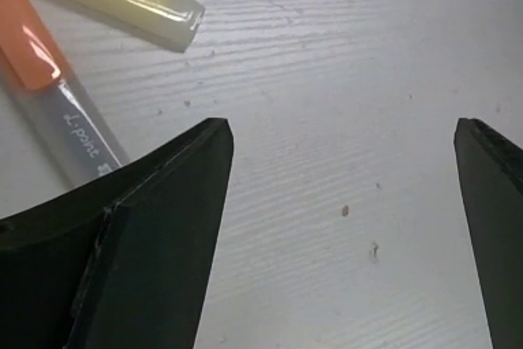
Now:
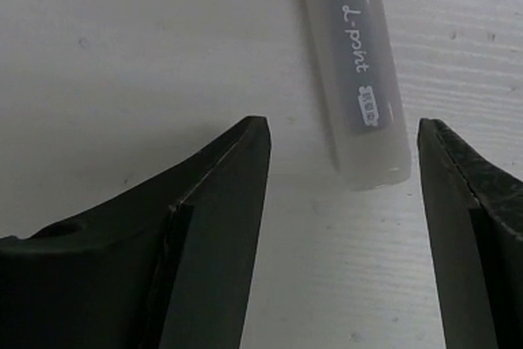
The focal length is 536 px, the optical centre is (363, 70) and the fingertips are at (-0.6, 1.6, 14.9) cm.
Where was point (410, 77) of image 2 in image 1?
[135, 149]
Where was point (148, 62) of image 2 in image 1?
out of view
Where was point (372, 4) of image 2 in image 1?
[86, 109]
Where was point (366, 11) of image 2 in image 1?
[83, 114]
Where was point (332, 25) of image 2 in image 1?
[60, 132]
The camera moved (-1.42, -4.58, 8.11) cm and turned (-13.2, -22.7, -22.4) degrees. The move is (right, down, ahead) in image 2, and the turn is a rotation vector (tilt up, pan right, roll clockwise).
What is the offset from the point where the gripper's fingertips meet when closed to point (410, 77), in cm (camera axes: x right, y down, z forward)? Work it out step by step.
Match in image 1: (135, 149)
Lens distortion: small
With the camera's turn undone = (135, 149) rotated by (13.2, 22.7, 22.4) degrees = (367, -21)
Disparity in y = -21 − 77 = -98 px
Pixels from centre = -21 − 70 = -91 px
Depth = (focal length × move down − pixels from centre × move ahead) / disparity = (536 × (-4.58) − (-91) × 8.11) / (-98) = (-2454.88 − (-738.01)) / (-98) = -1716.87 / (-98) = 17.5 cm
Right of the camera = (x − centre x) × depth / focal length = (410 − 363) × 17.5 / 536 = 1.5 cm
Down from the camera = (y − centre y) × depth / focal length = (77 − 70) × 17.5 / 536 = 0.2 cm
Offset = (right, down, depth) − fingertips = (1.5, 0.2, 17.5) − (-0.6, 1.6, 14.9) = (2.1, -1.4, 2.6) cm
Between the fingers? no
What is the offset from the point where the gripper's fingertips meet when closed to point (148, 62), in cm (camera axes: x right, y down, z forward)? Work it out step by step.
Match in image 1: out of view, so can't triangulate
Depth by eye ≈ 17.0 cm
Right of the camera = (x − centre x) × depth / focal length = (148 − 363) × 17.0 / 536 = -6.8 cm
Down from the camera = (y − centre y) × depth / focal length = (62 − 70) × 17.0 / 536 = -0.3 cm
Offset = (right, down, depth) − fingertips = (-6.8, -0.3, 17.0) − (-0.6, 1.6, 14.9) = (-6.2, -1.9, 2.1) cm
Between the fingers? no
